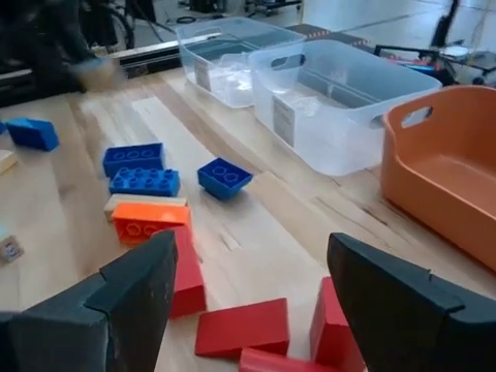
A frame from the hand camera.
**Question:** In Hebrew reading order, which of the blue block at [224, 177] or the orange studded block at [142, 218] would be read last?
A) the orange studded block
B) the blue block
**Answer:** A

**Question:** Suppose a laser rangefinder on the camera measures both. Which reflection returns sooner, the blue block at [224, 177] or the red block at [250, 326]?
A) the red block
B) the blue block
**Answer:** A

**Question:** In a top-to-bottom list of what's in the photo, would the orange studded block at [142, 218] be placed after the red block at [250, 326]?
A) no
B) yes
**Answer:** A

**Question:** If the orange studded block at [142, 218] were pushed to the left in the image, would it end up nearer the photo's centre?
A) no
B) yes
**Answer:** A

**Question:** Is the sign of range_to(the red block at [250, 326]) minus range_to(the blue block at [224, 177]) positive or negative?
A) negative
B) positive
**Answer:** A

